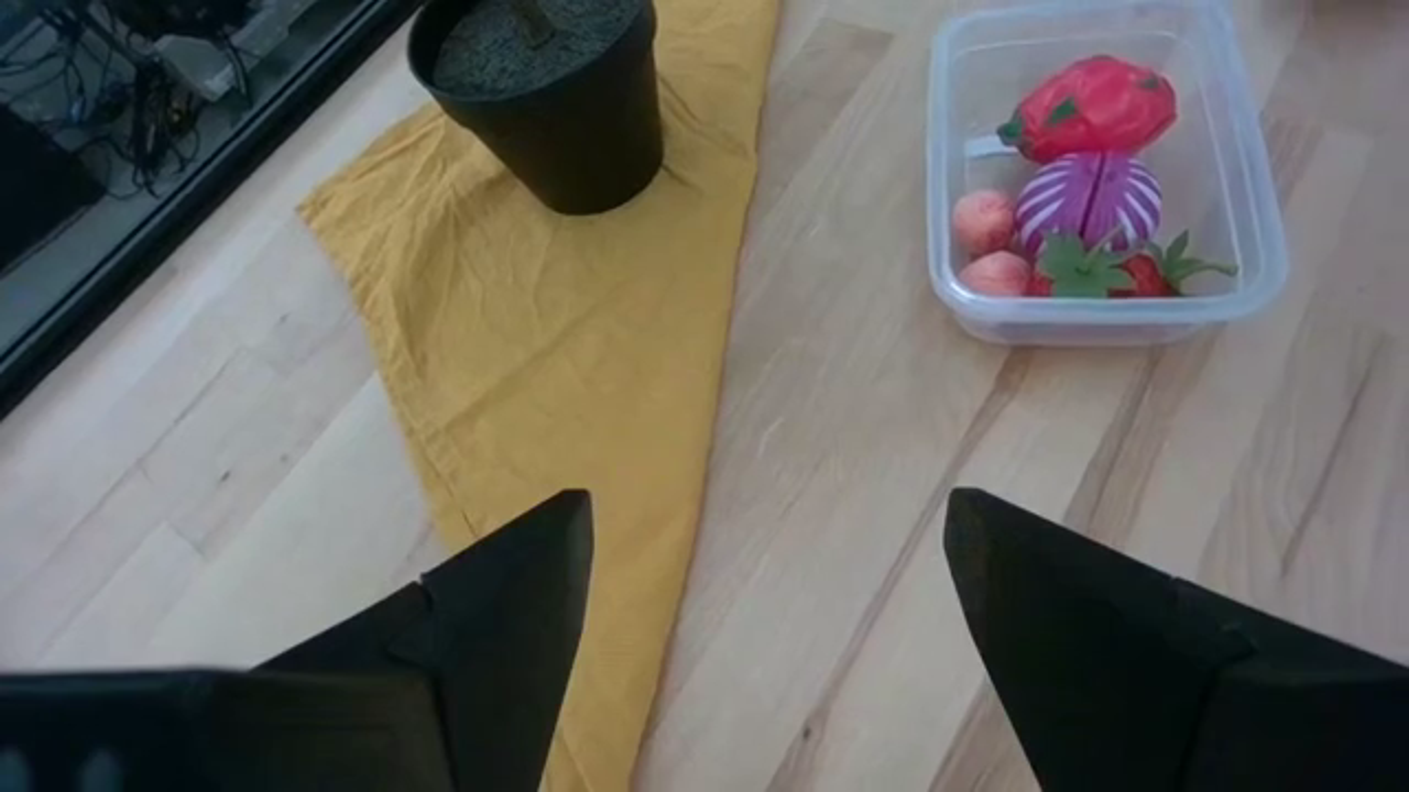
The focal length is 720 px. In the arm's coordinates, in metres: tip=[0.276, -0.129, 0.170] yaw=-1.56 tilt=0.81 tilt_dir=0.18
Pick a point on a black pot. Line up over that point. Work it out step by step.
Black pot: pixel (569, 130)
Where the gripper would land: (821, 657)
Offset right in the picture ≈ -0.099 m
Offset up in the picture ≈ 0.227 m
Picture right, in the arm's axes = (cos(yaw), sin(yaw)) = (cos(-1.56), sin(-1.56)) = (0.011, -1.000)
Picture up, in the arm's axes = (-sin(yaw), cos(yaw)) = (1.000, 0.011)
Move = offset right * picture right + offset up * picture up = -0.099 * (0.011, -1.000) + 0.227 * (1.000, 0.011) = (0.226, 0.101) m
Goal = tip + move = (0.276, -0.129) + (0.226, 0.101) = (0.502, -0.028) m
Distance to move = sqrt(0.226^2 + 0.101^2) = 0.248 m
Lined up to begin with (within 0.02 m)? 0.248 >= 0.02, so no
